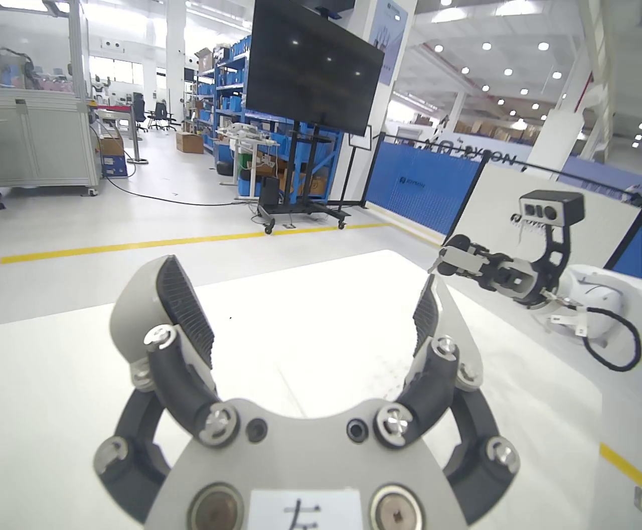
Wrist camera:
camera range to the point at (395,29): 2.8 m.
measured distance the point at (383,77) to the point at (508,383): 3.8 m.
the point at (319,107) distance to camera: 2.2 m.
